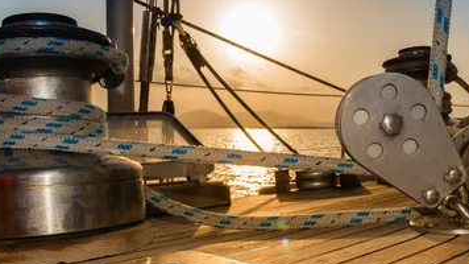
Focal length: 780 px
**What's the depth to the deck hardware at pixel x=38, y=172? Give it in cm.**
Around 71.7 cm

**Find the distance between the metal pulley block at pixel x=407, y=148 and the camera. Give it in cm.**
Around 72.8 cm

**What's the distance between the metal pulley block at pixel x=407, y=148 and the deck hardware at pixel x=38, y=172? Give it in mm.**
Around 343 mm

